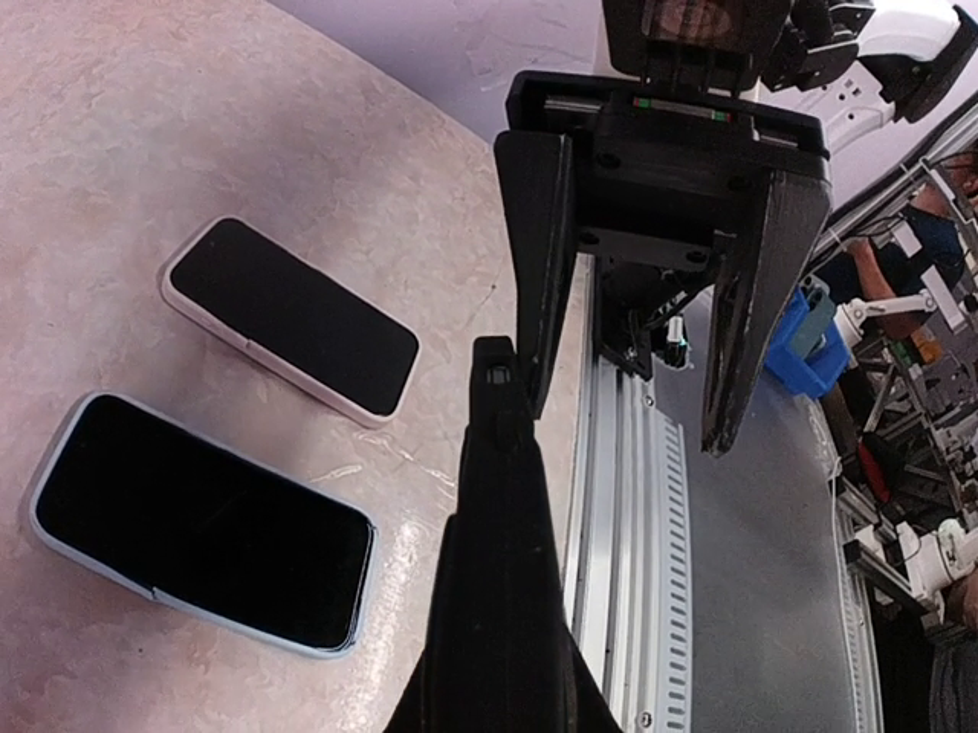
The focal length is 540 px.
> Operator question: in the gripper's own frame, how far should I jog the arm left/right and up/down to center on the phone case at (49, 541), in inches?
left 6.8 in; down 1.6 in
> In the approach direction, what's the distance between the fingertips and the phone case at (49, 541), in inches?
about 1.8 in
